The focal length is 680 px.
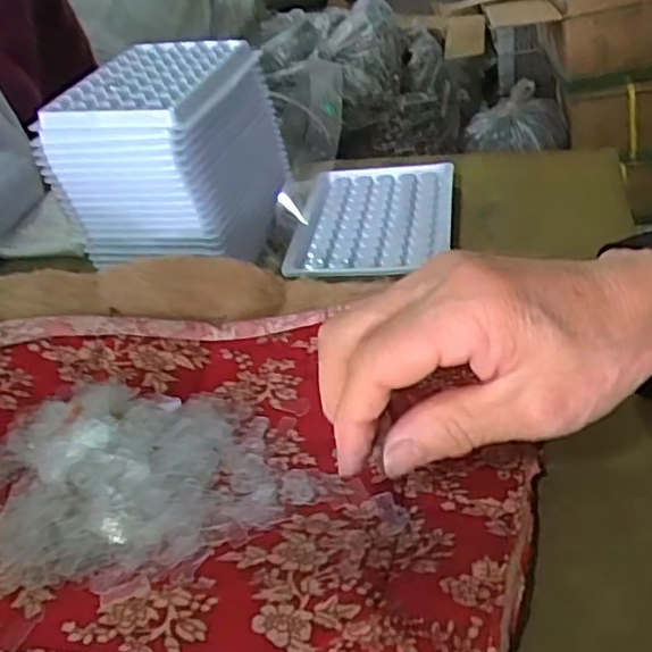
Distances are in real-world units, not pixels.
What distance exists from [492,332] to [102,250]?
29.1 centimetres

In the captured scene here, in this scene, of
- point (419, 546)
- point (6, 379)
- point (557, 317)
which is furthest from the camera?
point (6, 379)

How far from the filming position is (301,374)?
0.331 meters

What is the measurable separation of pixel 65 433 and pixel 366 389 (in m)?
0.153

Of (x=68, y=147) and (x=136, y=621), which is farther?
(x=68, y=147)

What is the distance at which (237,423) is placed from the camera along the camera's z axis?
309 millimetres

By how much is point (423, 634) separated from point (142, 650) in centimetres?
9.4

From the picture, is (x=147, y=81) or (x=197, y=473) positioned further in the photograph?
(x=147, y=81)

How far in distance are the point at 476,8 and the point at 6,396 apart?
183.4 centimetres

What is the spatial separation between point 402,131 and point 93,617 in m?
1.521

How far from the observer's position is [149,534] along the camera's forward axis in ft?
0.877

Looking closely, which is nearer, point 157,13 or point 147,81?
point 147,81

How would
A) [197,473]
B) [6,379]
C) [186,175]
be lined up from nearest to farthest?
1. [197,473]
2. [6,379]
3. [186,175]

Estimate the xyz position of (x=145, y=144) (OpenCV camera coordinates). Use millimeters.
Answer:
(-97, -97, 366)

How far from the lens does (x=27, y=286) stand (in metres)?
0.355

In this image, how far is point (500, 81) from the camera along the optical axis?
2.425 m

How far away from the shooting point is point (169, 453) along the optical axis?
0.293 meters

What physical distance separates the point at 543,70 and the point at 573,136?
3.026 ft

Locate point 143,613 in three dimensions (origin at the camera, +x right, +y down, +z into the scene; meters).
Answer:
(-0.063, 0.100, 0.238)

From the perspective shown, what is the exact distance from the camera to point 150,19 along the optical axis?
54.48 inches

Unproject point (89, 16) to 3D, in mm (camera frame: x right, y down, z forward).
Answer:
(-461, -603, 1330)

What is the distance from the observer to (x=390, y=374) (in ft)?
0.735

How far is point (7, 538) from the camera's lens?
27.7 cm
